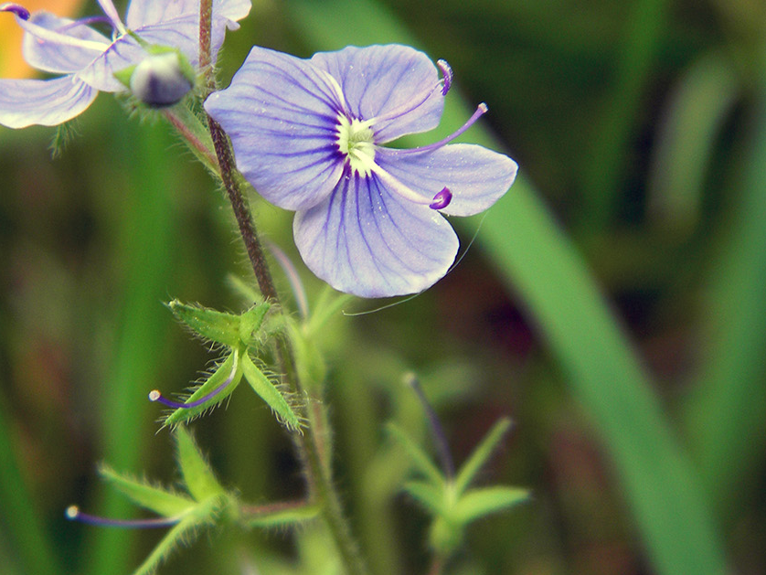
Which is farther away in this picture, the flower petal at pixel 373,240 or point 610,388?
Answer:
point 610,388
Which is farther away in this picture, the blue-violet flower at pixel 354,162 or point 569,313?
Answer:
point 569,313
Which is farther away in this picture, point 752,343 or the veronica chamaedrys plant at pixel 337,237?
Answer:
point 752,343
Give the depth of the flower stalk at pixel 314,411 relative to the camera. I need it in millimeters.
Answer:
62 mm
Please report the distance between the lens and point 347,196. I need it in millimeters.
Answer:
58 mm
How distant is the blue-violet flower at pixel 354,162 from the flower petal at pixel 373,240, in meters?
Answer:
0.004 m
